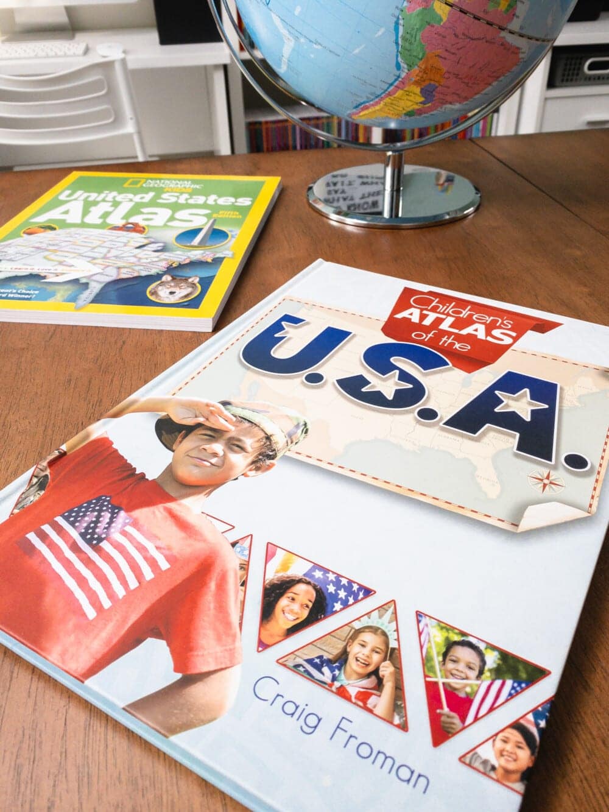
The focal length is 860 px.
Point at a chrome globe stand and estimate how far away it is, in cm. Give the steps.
Location: (393, 195)
Edges: (307, 195), (479, 197)
Apparent size = sqrt((479 - 307)**2 + (197 - 195)**2) = 172 px
Actual size ~ 17.0 cm
Distance from the camera = focal length * actual size / apparent size = 860 * 17.0 / 172 = 85.0 cm
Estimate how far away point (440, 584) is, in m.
0.43
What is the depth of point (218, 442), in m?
0.52
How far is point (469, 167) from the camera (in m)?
0.95
